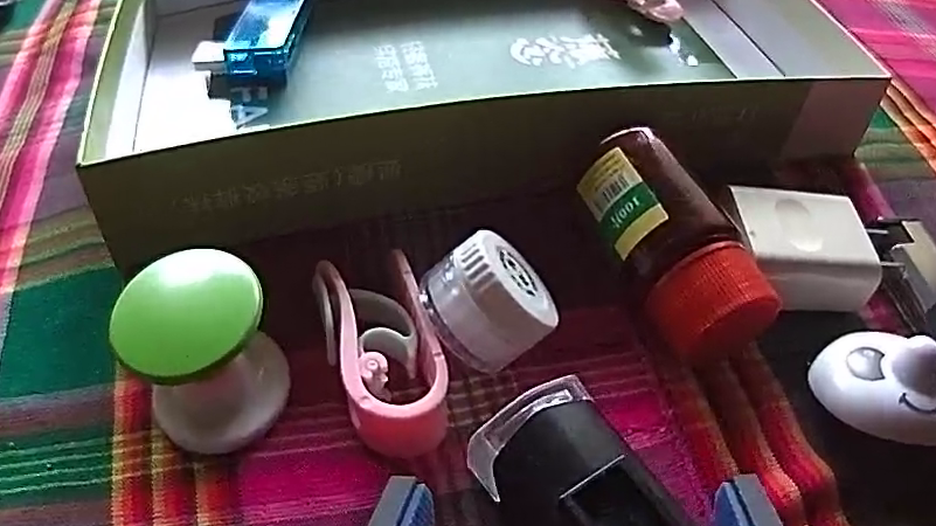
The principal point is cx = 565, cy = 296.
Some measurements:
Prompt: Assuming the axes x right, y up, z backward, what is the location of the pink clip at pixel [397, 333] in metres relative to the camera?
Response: -0.037, -0.005, -0.153

